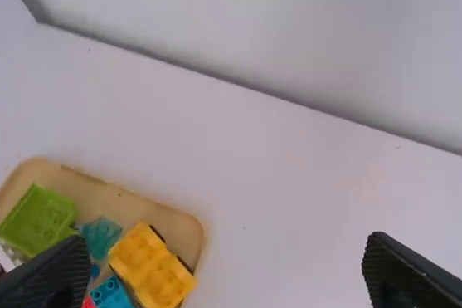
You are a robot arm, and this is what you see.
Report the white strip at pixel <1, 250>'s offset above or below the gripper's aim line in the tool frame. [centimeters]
Estimate: 19.6 cm down.

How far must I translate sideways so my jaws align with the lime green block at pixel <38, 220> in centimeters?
My estimate is 21.1 cm to the left.

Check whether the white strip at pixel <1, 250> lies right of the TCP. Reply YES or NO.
NO

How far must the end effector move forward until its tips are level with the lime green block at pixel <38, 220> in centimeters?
21.0 cm ahead.

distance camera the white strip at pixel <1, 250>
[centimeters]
Somewhere near 35.0 cm.

